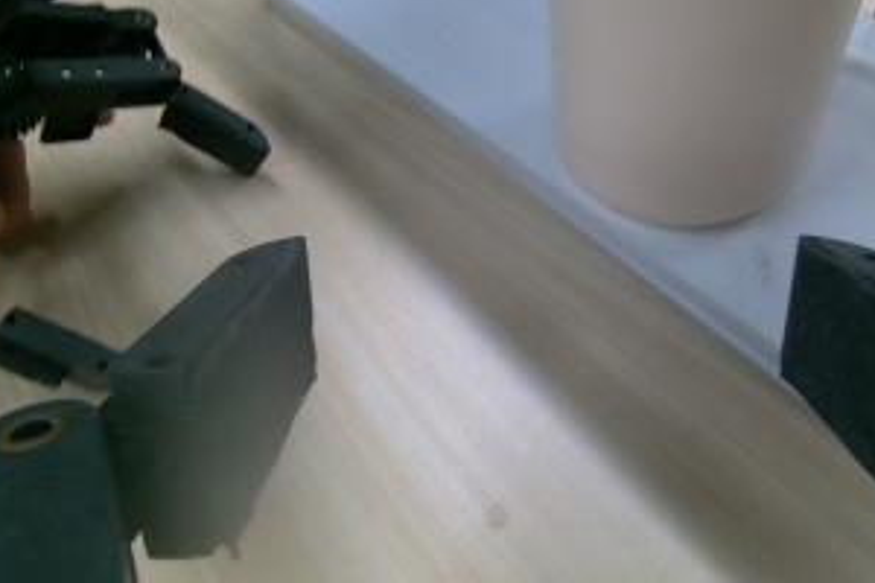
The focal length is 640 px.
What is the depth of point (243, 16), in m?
0.346
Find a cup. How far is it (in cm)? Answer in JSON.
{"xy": [713, 45], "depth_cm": 14.9}
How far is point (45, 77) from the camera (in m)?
0.205
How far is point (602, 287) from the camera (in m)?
0.208
